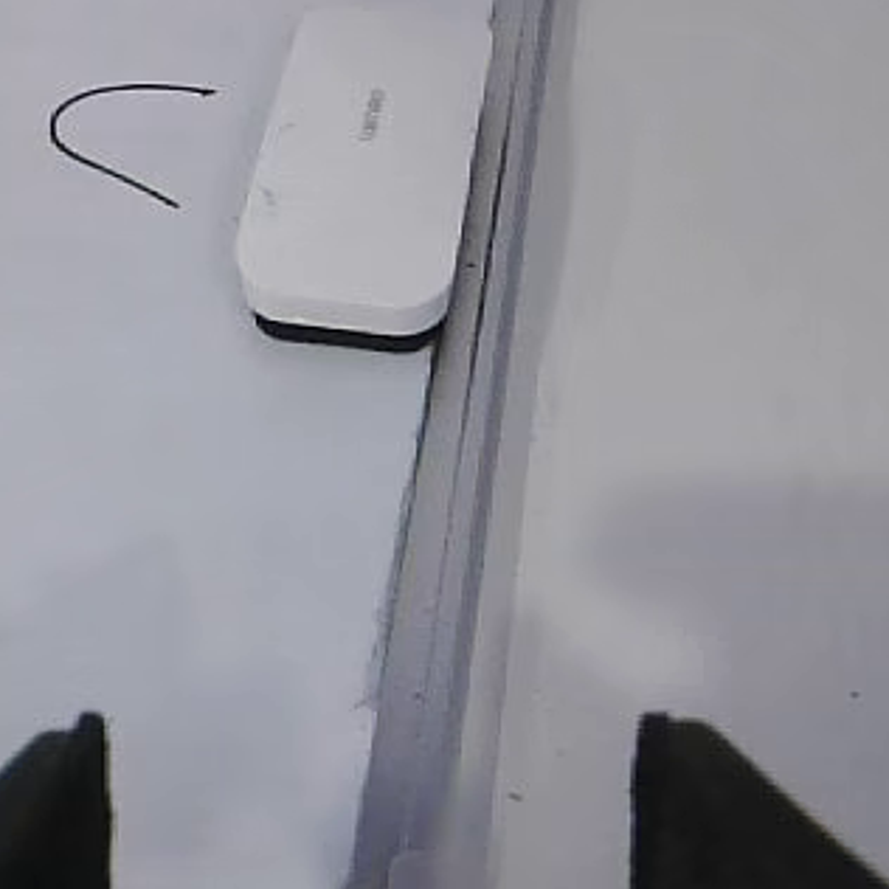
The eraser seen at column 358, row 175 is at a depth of 15.5 inches.
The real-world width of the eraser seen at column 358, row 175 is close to 2.4 inches.
